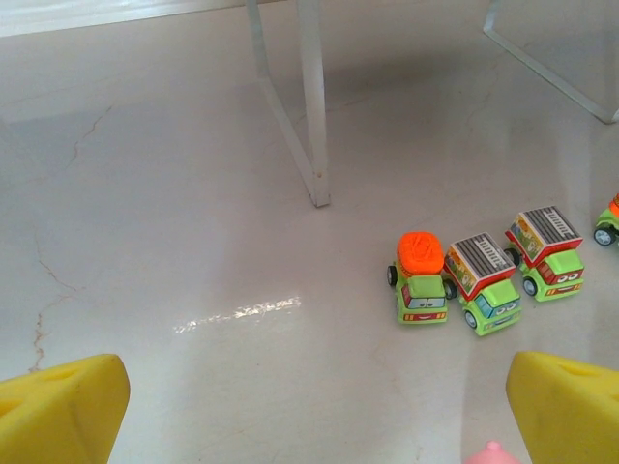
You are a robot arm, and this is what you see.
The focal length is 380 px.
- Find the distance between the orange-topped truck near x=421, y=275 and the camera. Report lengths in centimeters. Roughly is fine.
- ~22 centimeters.
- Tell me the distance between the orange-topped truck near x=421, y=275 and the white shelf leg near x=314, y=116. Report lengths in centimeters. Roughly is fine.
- ~12 centimeters.
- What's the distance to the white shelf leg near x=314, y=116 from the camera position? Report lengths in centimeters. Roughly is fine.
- ~24 centimeters.
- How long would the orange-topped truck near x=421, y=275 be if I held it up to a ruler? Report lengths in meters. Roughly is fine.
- ~0.06 meters.
